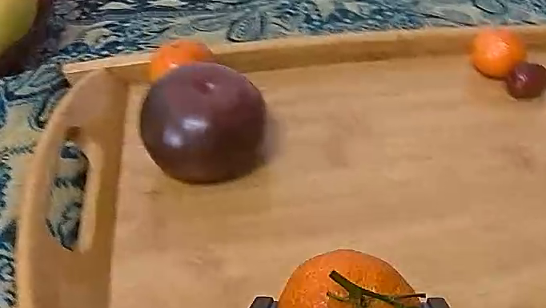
small tangerine pixel = 498,51
camera depth of the dark purple round fruit at 202,121 (centimeters) = 27.7
the wooden tray at 436,176 depth (centimeters) = 30.9
